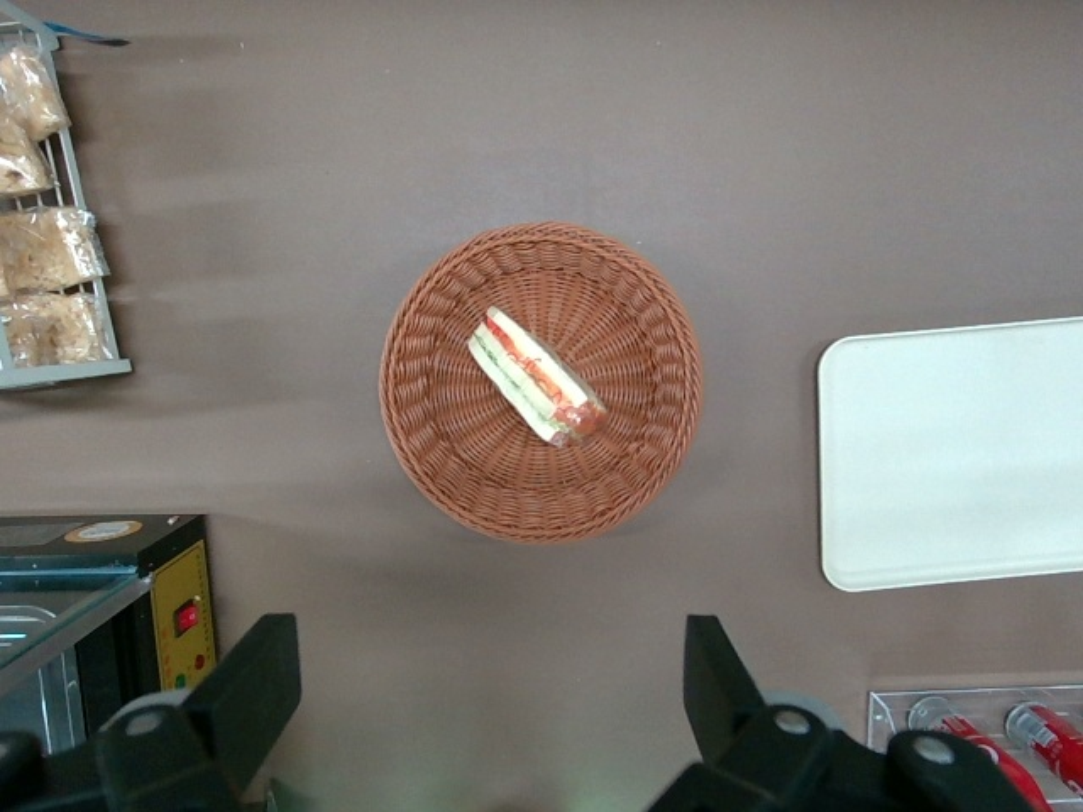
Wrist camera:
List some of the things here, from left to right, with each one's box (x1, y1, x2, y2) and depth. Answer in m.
1. packaged bread: [0, 206, 107, 291]; 0.554 m
2. packaged bread: [0, 301, 42, 369]; 0.547 m
3. black yellow toaster oven: [0, 514, 217, 753]; 0.502 m
4. packaged bread: [10, 293, 112, 365]; 0.567 m
5. brown wicker basket: [379, 222, 702, 543]; 0.607 m
6. packaged bread: [467, 308, 607, 447]; 0.549 m
7. white rectangular tray: [819, 318, 1083, 592]; 0.647 m
8. red soda bottle: [909, 697, 1053, 812]; 0.686 m

